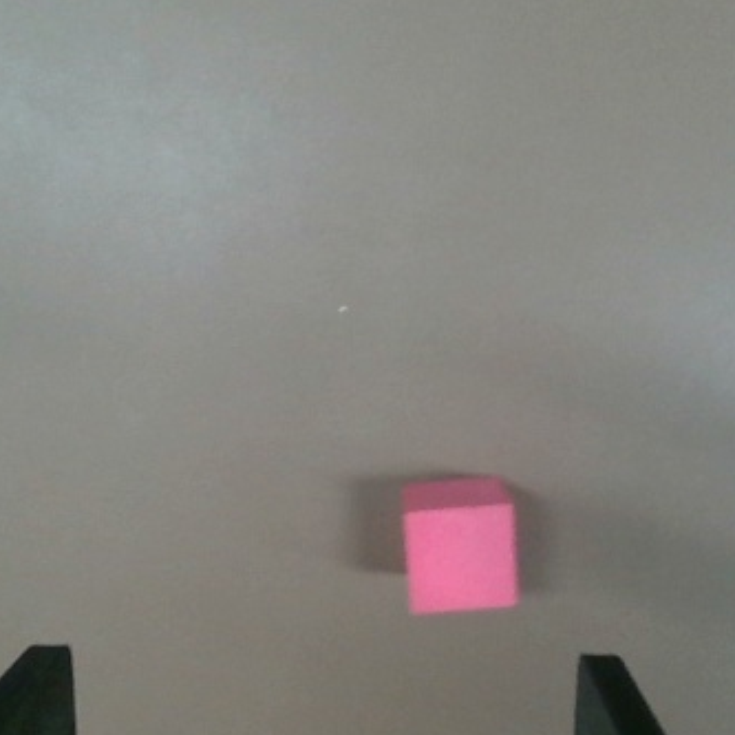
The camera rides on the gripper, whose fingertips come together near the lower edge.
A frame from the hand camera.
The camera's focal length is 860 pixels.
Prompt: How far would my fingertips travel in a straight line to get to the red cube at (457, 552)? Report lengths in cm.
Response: 31.5cm

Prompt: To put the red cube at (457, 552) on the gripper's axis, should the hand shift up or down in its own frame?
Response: down

